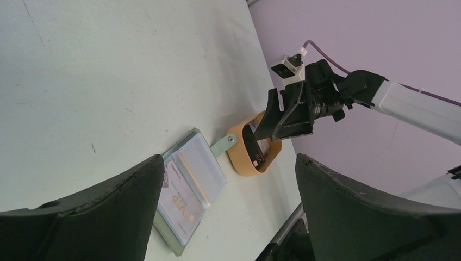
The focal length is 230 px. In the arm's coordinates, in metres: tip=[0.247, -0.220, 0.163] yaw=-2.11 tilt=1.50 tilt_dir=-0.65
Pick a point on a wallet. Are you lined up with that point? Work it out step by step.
Wallet: at (187, 192)
Going straight down, the gripper lands at: (99, 200)
Gap right in the picture ~ 0.104 m
Gap up in the picture ~ 0.032 m
Picture right, in the arm's axes = (cos(yaw), sin(yaw)) = (cos(-2.11), sin(-2.11)) = (-0.513, -0.858)
Picture up, in the arm's axes = (-sin(yaw), cos(yaw)) = (0.858, -0.513)
Move = gap right * picture right + gap up * picture up = 0.104 * (-0.513, -0.858) + 0.032 * (0.858, -0.513) = (-0.026, -0.106) m
Target = tip + move = (0.247, -0.220) + (-0.026, -0.106) = (0.221, -0.326) m
Length of the move = sqrt((-0.026)**2 + (-0.106)**2) = 0.109 m
Lined up (within 0.02 m)? 0.109 >= 0.02, so no
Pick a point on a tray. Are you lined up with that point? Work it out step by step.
Tray: at (247, 160)
Going straight down, the gripper lands at: (99, 200)
Gap right in the picture ~ 0.211 m
Gap up in the picture ~ 0.110 m
Picture right, in the arm's axes = (cos(yaw), sin(yaw)) = (cos(-2.11), sin(-2.11)) = (-0.513, -0.858)
Picture up, in the arm's axes = (-sin(yaw), cos(yaw)) = (0.858, -0.513)
Move = gap right * picture right + gap up * picture up = 0.211 * (-0.513, -0.858) + 0.110 * (0.858, -0.513) = (-0.014, -0.237) m
Target = tip + move = (0.247, -0.220) + (-0.014, -0.237) = (0.233, -0.457) m
Length of the move = sqrt((-0.014)**2 + (-0.237)**2) = 0.237 m
Lined up (within 0.02 m)? 0.237 >= 0.02, so no
